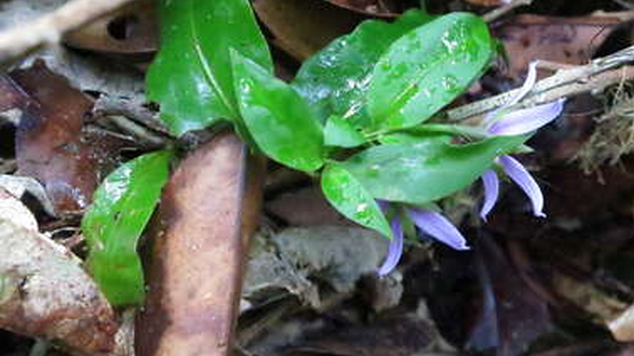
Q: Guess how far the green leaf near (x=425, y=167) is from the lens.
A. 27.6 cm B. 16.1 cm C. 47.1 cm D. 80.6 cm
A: A
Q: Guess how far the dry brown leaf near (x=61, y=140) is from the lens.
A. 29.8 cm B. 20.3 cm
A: A
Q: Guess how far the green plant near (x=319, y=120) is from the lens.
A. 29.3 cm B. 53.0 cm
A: A
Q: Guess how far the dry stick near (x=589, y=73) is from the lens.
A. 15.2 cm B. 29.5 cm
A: B
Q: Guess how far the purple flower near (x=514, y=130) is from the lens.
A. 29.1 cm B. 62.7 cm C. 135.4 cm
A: A
